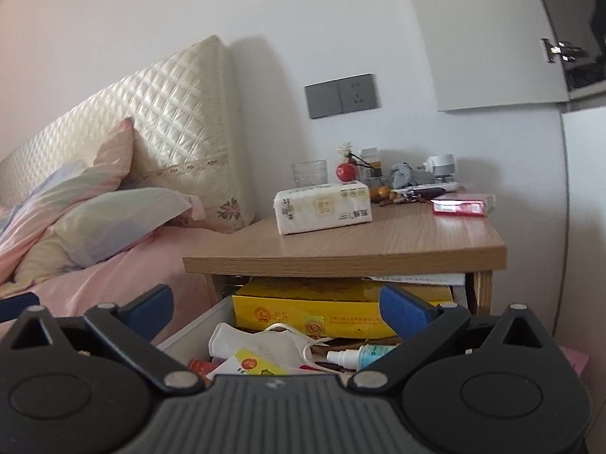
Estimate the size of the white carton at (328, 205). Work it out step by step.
Real span ~ 13.3 cm
Opposite edges: (275, 213), (369, 199)
Apparent span = sqrt((369 - 275)**2 + (213 - 199)**2) = 95 px
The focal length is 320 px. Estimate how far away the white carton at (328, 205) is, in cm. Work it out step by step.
Depth = focal length * real span / apparent span = 320 * 13.3 / 95 = 44.8 cm
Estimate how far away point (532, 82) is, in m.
0.512
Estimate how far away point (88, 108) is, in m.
0.959
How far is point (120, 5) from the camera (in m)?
0.951
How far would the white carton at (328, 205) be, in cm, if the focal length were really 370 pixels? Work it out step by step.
Depth = focal length * real span / apparent span = 370 * 13.3 / 95 = 51.8 cm
